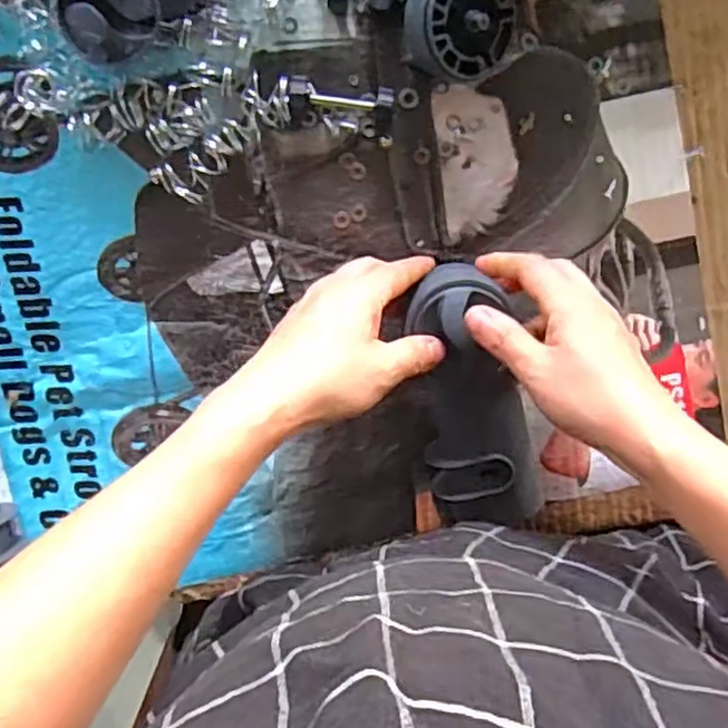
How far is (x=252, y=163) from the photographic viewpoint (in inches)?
17.13

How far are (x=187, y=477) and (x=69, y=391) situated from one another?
8.05 inches

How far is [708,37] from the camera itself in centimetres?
41.8

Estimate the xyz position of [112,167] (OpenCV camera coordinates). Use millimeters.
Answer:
(-155, -121, 432)

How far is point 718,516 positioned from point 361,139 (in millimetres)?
278

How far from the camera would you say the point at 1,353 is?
470mm

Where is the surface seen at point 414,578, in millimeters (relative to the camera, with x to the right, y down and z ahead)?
(19, 79, 282)

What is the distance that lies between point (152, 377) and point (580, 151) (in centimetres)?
30.9

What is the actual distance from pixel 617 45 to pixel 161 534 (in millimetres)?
371

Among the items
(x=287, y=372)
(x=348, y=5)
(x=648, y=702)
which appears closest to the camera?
(x=648, y=702)

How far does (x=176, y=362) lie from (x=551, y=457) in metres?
0.256

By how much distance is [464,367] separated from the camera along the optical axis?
0.426 metres

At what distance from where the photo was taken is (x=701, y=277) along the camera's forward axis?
46.0 centimetres

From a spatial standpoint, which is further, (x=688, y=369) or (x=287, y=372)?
(x=688, y=369)

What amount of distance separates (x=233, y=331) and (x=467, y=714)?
32.1cm

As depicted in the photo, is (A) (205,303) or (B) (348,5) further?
(A) (205,303)

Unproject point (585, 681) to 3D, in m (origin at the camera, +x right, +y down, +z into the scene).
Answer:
(0.061, 0.086, 0.210)

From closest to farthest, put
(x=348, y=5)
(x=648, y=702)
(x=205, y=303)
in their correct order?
1. (x=648, y=702)
2. (x=348, y=5)
3. (x=205, y=303)

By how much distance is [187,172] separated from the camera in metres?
0.432

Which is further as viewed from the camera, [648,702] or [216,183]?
[216,183]

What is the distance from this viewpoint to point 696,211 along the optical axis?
0.447 m

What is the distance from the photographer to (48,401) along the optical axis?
1.566ft

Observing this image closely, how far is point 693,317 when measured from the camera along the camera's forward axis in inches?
18.36
